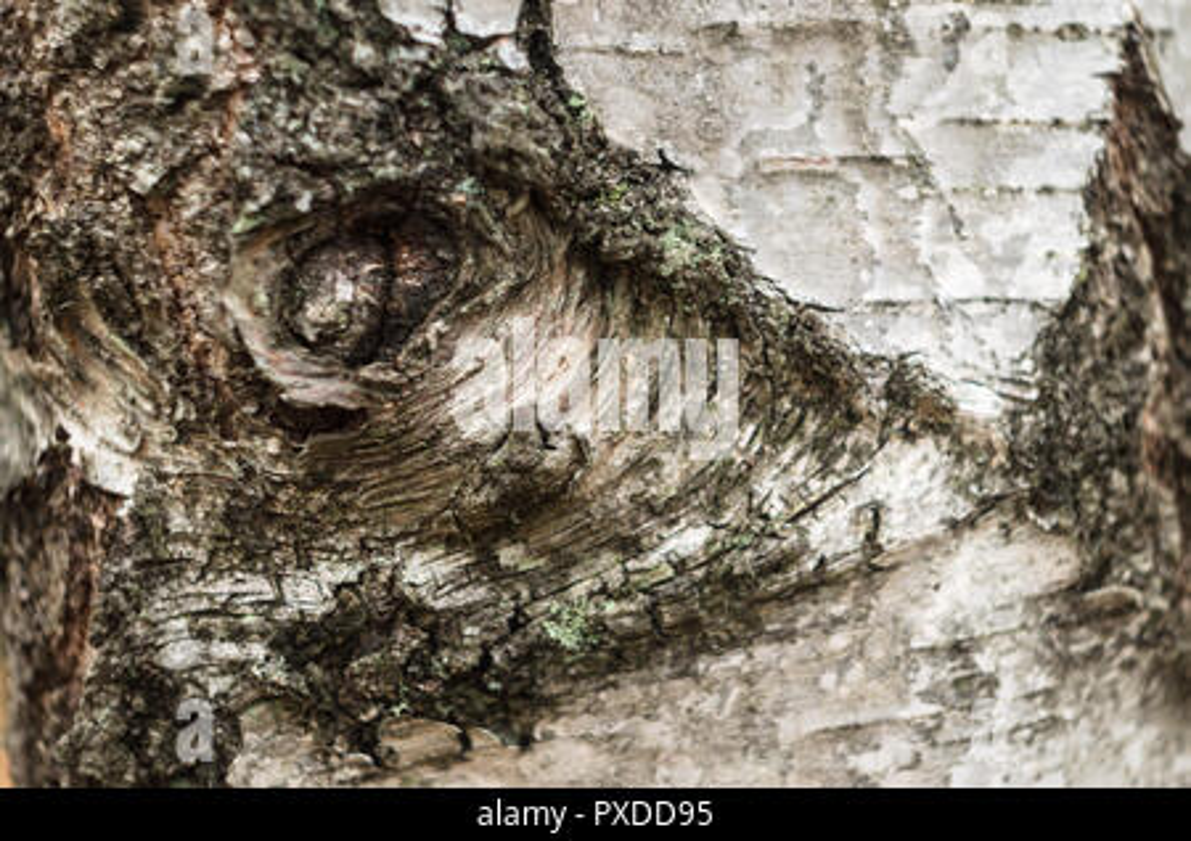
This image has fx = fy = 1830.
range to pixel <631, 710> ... 44.5 cm
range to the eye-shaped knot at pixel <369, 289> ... 42.1 cm
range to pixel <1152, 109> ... 45.6 cm
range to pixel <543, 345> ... 42.7 cm
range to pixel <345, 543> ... 43.5 cm
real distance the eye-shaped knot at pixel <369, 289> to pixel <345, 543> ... 6.1 cm
